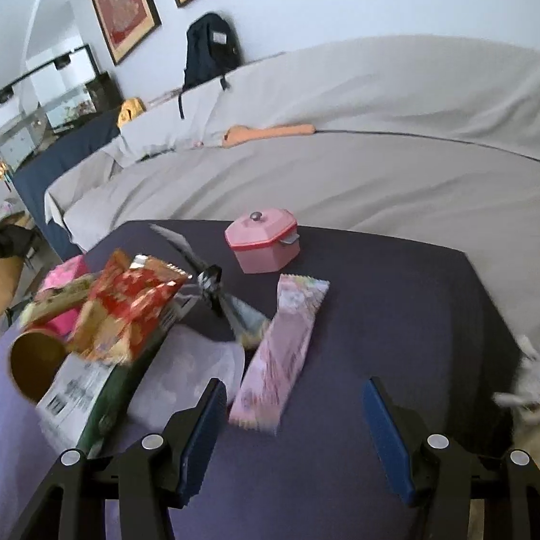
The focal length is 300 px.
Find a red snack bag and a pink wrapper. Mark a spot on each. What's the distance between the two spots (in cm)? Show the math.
Red snack bag: at (122, 309), depth ≈ 17.7 cm
Pink wrapper: at (275, 365), depth ≈ 17.5 cm
Difference across the image ≈ 11.1 cm
Depth difference = 17.7 - 17.5 = 0.2 cm
Total distance = sqrt(difference across the image^2 + depth difference^2) = sqrt(11.1^2 + 0.2^2) = 11.1 cm
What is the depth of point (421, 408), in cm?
14.4
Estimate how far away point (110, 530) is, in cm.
11.6
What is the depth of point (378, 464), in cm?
12.7
